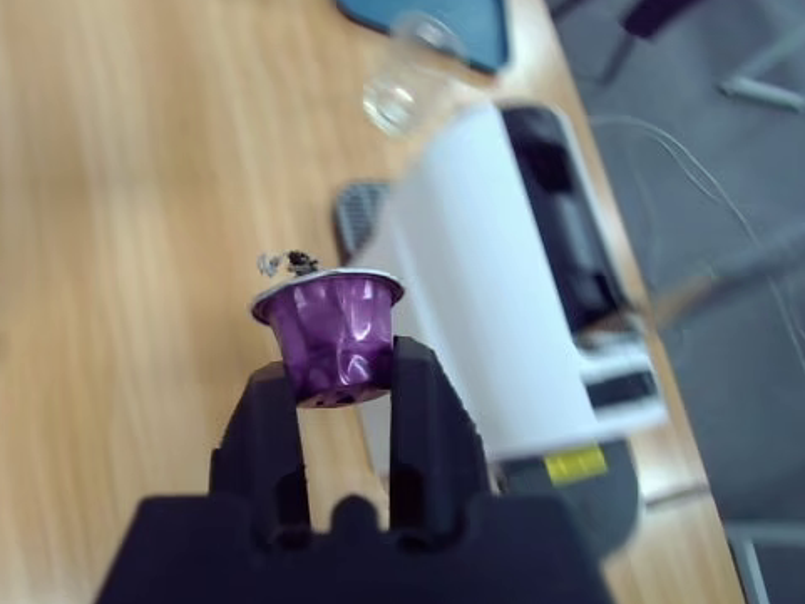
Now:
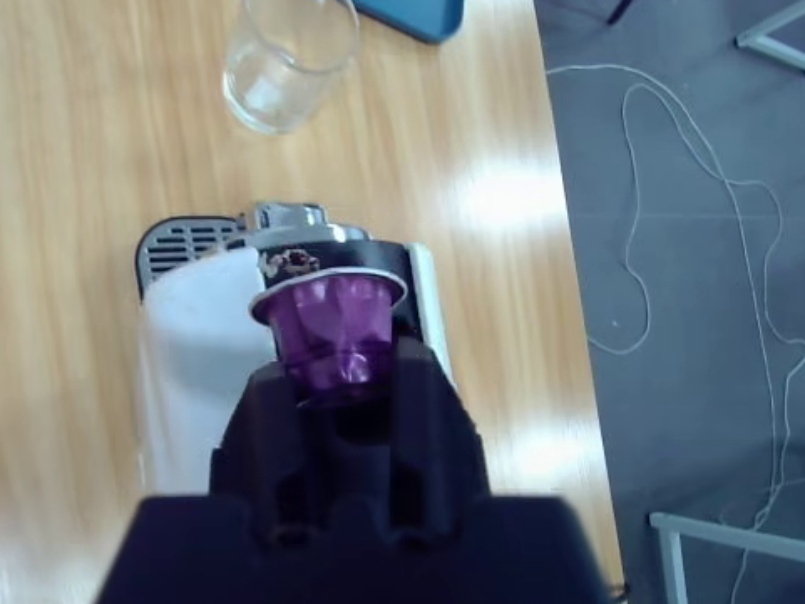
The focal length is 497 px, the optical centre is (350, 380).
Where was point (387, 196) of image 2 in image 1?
hidden
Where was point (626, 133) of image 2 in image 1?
[635, 175]
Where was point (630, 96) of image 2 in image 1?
[634, 144]
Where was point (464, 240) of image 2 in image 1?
hidden
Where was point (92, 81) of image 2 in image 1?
[290, 107]
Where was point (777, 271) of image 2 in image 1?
[802, 288]
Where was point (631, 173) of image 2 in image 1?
[646, 208]
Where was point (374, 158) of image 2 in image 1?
hidden
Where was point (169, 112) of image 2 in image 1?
[336, 125]
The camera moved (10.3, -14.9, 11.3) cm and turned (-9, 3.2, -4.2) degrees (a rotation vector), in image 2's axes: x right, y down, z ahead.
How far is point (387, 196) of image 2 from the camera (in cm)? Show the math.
Match in image 1: hidden, so can't triangulate
Estimated depth ≈ 40.8 cm
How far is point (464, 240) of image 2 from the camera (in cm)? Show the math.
Match in image 1: hidden, so can't triangulate
Estimated depth ≈ 44.0 cm
